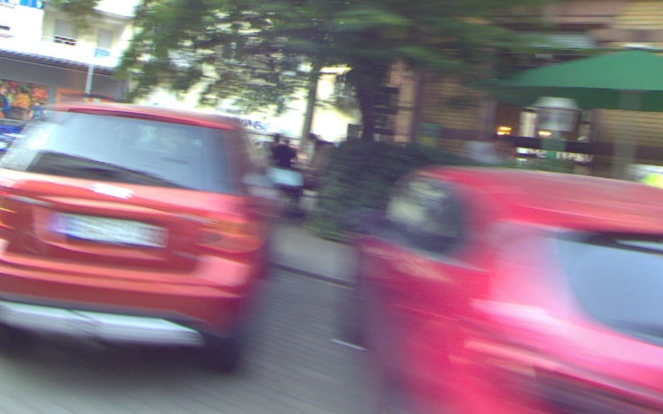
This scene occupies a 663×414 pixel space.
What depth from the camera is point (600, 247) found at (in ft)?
6.93

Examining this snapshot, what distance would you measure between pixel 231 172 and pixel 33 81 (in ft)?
96.6

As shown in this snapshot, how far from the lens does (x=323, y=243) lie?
8.47 meters

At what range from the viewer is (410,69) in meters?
6.76

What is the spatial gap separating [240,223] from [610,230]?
85.8 inches

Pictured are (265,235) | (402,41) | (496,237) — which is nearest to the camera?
(496,237)

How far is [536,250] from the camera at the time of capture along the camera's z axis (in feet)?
7.00

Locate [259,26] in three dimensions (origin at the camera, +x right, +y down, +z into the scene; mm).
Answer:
(-777, -1861, 6693)

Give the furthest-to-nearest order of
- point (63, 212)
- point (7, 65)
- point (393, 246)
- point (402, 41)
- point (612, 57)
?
point (7, 65) > point (612, 57) > point (402, 41) > point (393, 246) > point (63, 212)

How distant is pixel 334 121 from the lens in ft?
131

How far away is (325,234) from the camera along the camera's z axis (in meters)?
8.72

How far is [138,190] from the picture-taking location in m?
3.53

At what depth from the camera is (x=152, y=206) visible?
348cm

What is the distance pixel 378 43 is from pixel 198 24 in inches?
88.8

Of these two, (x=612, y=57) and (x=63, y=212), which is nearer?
(x=63, y=212)

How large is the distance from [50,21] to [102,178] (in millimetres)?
31109

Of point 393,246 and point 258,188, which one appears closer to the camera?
point 393,246

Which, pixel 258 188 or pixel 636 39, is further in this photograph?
pixel 636 39

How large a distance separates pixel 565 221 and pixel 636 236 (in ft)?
0.71

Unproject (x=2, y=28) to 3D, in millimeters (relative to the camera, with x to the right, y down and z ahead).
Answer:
(-17578, -9146, 32779)

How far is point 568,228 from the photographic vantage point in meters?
2.16

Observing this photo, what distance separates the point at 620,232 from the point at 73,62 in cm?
2994

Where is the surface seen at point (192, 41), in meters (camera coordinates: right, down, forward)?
(-1.77, -2.03, 7.91)
